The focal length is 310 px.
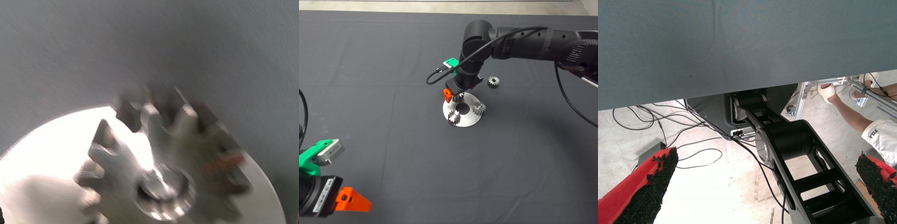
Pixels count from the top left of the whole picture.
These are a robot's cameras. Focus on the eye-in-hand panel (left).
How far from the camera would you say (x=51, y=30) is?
106 millimetres

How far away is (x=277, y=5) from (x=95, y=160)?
81mm

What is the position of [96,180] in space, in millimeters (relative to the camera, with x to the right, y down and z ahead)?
(-15, 20, 86)

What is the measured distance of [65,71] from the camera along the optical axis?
0.110 meters

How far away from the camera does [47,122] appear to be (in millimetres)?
114

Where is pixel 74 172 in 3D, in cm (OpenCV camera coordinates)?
(-2.9, 2.3, 11.3)

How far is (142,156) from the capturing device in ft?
0.280

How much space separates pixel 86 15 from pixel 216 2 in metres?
0.045

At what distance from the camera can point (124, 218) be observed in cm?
8.9

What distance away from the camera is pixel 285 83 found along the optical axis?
0.117 metres

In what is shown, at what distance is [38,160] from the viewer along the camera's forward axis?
0.112 metres

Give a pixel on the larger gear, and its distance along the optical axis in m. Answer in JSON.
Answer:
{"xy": [164, 176], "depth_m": 0.088}

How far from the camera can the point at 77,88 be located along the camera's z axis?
0.368 ft

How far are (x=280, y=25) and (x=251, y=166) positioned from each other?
5.2 centimetres

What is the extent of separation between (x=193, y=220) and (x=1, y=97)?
0.266 feet
